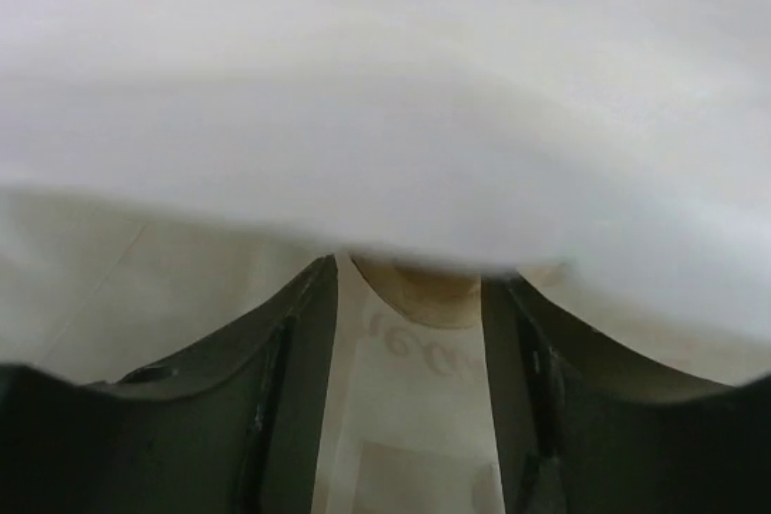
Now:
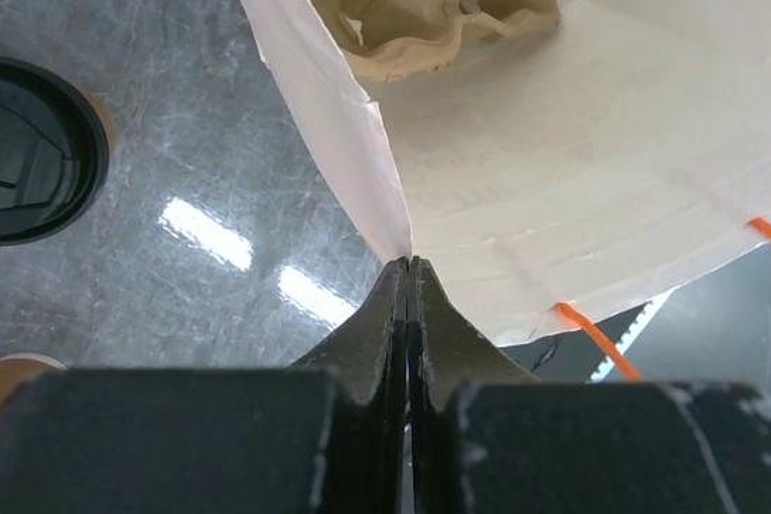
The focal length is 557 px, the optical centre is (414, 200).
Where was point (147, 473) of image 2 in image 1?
on the gripper
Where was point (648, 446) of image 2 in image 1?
on the gripper
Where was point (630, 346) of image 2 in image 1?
out of view
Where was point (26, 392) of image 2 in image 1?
on the gripper
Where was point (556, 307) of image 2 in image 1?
moved
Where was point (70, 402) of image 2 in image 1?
on the gripper
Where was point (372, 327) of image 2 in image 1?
on the gripper
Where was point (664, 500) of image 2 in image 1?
on the gripper
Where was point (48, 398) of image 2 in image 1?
on the gripper
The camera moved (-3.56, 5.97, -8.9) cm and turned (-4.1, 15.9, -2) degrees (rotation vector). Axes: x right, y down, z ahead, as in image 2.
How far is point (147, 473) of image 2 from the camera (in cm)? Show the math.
In image 1: it moves with the camera, so can't triangulate
Depth by eye ≈ 3.1 cm
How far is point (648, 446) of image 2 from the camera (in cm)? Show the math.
In image 1: it moves with the camera, so can't triangulate
Depth by eye ≈ 3.1 cm
